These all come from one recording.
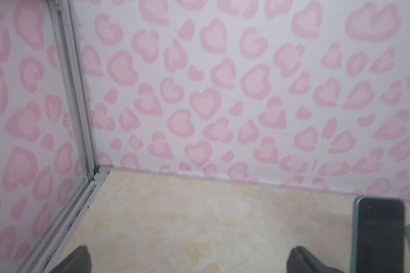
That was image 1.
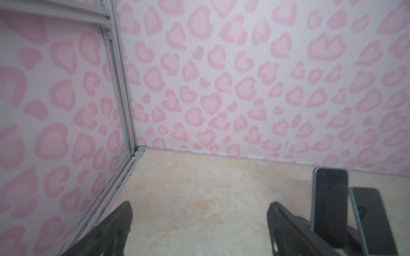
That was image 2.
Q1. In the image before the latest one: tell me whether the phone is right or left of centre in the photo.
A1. Right.

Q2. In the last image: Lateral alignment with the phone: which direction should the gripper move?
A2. Right.

